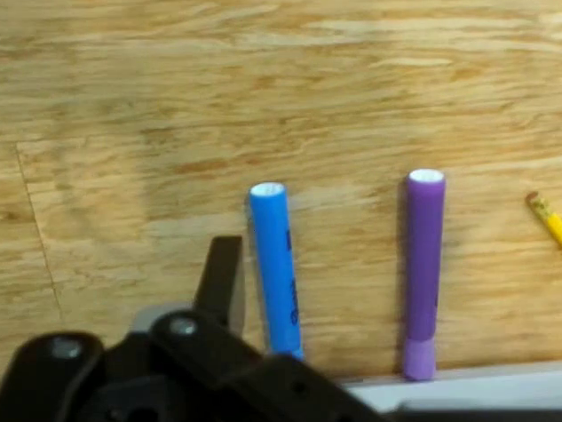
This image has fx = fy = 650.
In the actual world, the purple marker @ (425, 246) is how far from the blue marker @ (275, 265)? Report lengths in inches. The blue marker @ (275, 265) lies at a distance from the purple marker @ (425, 246) of about 2.9 inches.
Let me know the depth of the grey slab @ (523, 387). Report lengths in inches. The grey slab @ (523, 387) appears at a camera distance of 14.1 inches.
How far is the blue marker @ (275, 265) from me, looking through this camera? Report lengths in inches. Relative to the camera, the blue marker @ (275, 265) sits at a depth of 12.7 inches.
Say how far the grey slab @ (523, 387) is from point (90, 238). Report lengths in inches. Between the grey slab @ (523, 387) and point (90, 238), the distance is 9.7 inches.
